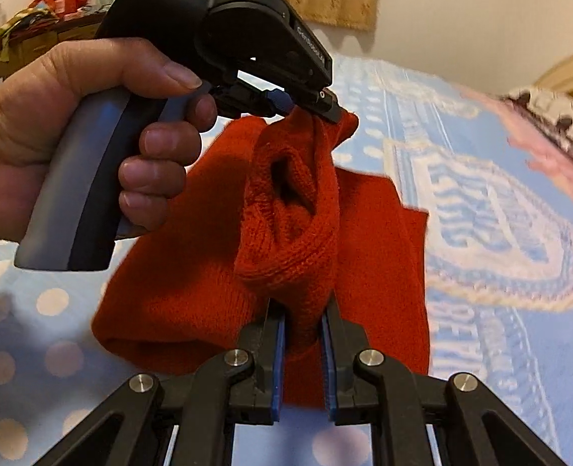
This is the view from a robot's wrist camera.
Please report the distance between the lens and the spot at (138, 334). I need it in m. 0.143
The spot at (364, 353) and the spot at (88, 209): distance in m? 0.100
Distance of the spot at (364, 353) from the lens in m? 0.077
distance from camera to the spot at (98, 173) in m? 0.095
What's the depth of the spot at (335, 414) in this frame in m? 0.065
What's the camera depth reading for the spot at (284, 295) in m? 0.094
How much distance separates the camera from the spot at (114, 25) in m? 0.089
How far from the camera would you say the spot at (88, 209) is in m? 0.093
